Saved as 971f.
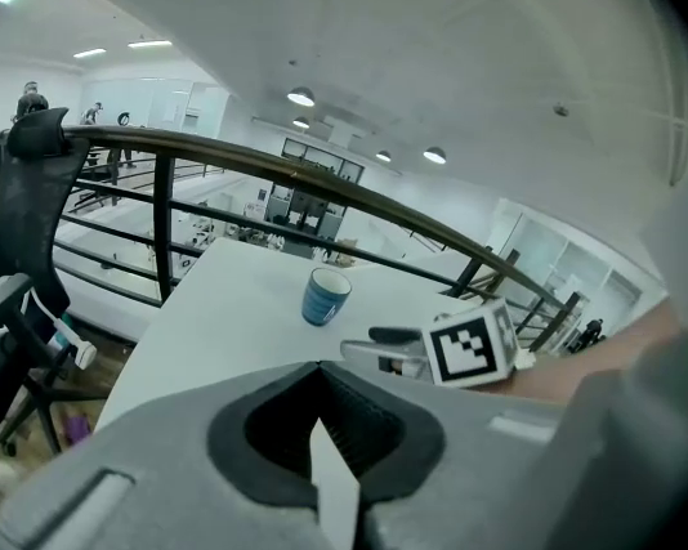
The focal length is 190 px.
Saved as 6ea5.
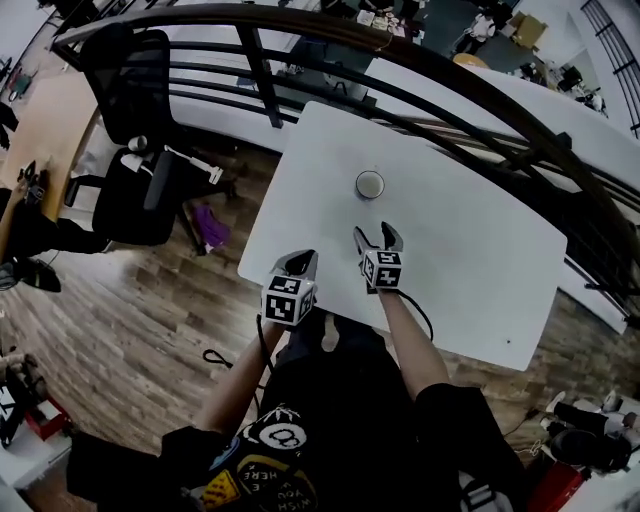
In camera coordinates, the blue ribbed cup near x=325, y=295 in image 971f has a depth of 32.3 cm.
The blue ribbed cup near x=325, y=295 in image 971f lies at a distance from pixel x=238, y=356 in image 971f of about 16.5 cm.
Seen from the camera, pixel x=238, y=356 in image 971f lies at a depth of 24.3 cm.
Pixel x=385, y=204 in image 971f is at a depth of 65.3 cm.
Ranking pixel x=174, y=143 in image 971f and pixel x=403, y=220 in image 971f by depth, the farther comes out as pixel x=403, y=220 in image 971f.
